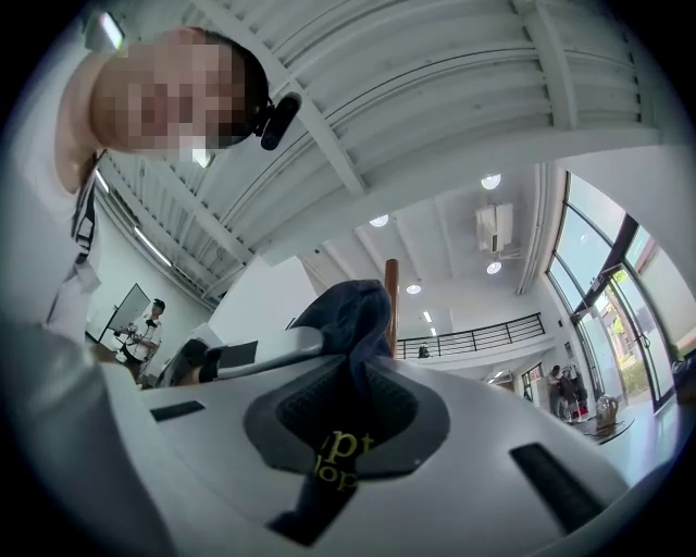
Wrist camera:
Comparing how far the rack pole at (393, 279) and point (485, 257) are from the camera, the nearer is the rack pole at (393, 279).
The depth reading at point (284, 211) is 1.86 m.
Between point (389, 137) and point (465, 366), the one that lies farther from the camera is point (465, 366).
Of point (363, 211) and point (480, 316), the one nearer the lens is point (363, 211).
